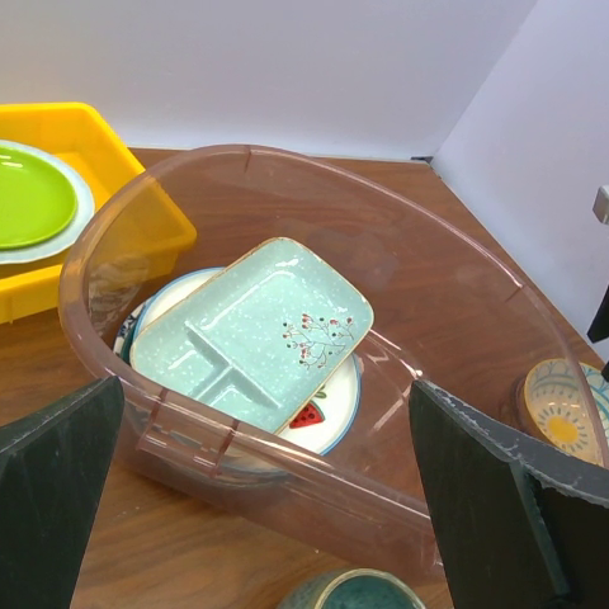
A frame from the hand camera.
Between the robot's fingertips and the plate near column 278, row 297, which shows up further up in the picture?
In the picture, the plate near column 278, row 297 appears further up.
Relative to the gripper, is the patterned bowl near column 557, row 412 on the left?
No.
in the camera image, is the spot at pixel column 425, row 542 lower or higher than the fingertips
The spot at pixel column 425, row 542 is lower in the camera image.
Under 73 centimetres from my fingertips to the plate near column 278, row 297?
Yes.
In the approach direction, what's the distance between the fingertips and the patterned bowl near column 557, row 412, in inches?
5.5 inches or so.
